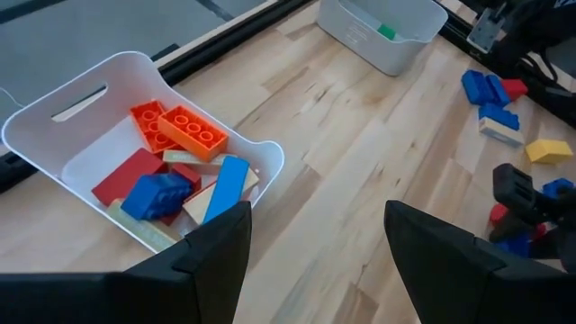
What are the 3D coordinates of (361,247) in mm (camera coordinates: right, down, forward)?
(84, 98, 345)

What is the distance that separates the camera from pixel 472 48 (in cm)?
60.4

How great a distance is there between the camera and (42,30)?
4.514ft

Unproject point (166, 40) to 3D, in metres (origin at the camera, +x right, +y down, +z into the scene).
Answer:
(-0.663, -0.662, 1.548)

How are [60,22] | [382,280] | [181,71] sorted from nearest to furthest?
1. [382,280]
2. [181,71]
3. [60,22]

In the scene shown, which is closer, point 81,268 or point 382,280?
point 81,268

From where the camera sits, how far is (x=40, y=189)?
11.15 inches

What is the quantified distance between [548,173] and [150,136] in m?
0.627

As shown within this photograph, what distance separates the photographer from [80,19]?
1.463 m

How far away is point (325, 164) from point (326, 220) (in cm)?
7.8

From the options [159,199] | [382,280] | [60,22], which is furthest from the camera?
[60,22]

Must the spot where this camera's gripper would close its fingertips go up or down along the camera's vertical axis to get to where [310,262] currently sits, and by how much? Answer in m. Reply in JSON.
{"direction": "down", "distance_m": 0.088}

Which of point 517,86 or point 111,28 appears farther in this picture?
point 111,28

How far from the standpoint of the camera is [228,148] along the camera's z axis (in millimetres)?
320

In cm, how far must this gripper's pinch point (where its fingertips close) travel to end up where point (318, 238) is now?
23.6

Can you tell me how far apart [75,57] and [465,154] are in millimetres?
1643

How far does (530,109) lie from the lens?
579 millimetres

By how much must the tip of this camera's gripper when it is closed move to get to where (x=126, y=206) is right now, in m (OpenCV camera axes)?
(-0.143, 0.015, 0.124)

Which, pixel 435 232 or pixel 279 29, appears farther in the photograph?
pixel 279 29

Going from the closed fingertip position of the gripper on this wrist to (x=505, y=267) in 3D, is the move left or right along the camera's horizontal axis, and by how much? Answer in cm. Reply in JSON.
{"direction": "right", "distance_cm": 3.4}

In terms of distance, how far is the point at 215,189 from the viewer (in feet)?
0.884

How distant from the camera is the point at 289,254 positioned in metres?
0.318

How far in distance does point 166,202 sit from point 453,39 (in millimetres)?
656

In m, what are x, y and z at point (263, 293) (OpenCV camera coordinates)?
(-0.028, 0.130, 0.293)

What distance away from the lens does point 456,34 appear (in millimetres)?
610

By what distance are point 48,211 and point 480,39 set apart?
0.785m

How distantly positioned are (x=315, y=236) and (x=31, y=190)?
29.2cm
